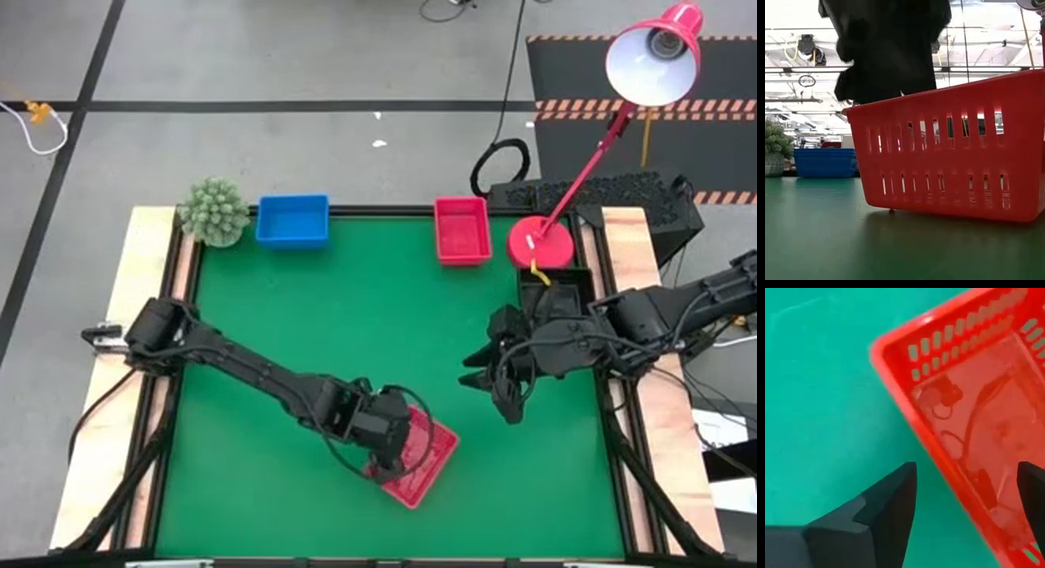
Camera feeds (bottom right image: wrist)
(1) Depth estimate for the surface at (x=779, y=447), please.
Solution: Roughly 0.164 metres from the viewpoint.
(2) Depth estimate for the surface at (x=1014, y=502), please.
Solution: Roughly 0.161 metres from the viewpoint.
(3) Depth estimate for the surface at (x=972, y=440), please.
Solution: Roughly 0.166 metres from the viewpoint.
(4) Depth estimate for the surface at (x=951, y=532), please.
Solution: Roughly 0.160 metres from the viewpoint.
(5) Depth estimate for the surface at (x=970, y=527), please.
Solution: Roughly 0.160 metres from the viewpoint.
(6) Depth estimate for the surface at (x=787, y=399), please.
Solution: Roughly 0.167 metres from the viewpoint.
